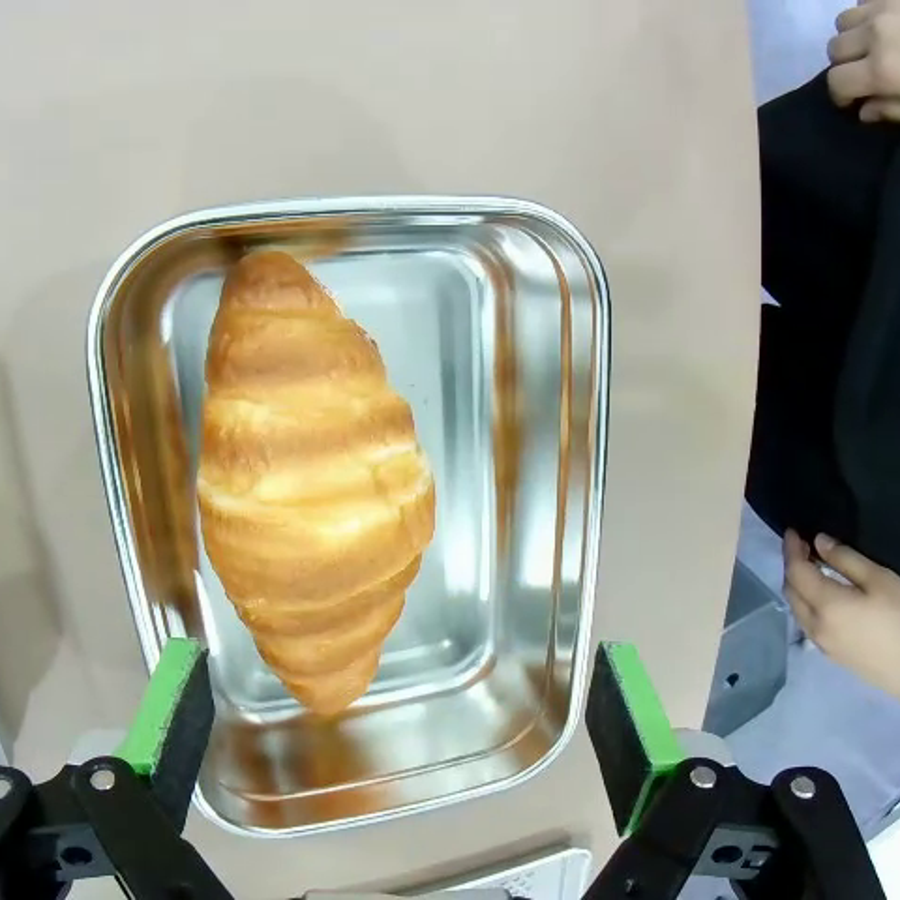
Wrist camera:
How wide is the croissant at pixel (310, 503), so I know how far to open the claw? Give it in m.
Roughly 0.065 m.
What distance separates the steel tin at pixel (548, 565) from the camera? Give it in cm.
20.7 cm, roughly.
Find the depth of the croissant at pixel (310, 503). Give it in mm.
It's roughly 171 mm from the lens.
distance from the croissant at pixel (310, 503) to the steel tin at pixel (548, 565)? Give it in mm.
About 80 mm apart.
